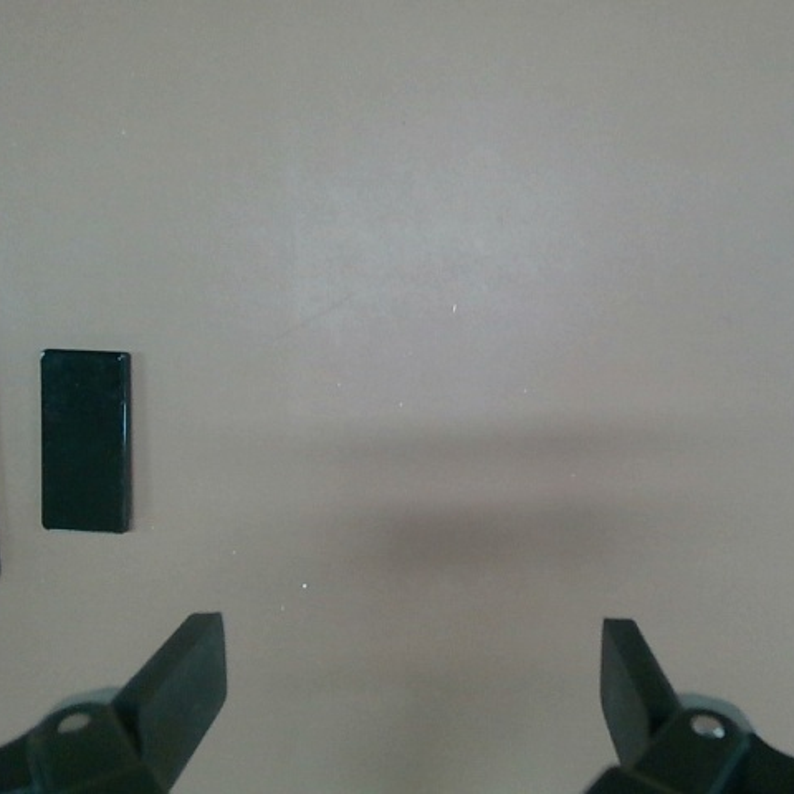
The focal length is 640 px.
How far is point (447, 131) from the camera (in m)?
0.525
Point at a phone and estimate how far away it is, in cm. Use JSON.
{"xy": [86, 439], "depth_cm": 54.1}
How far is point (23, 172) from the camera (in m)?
0.524
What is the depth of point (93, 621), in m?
0.569
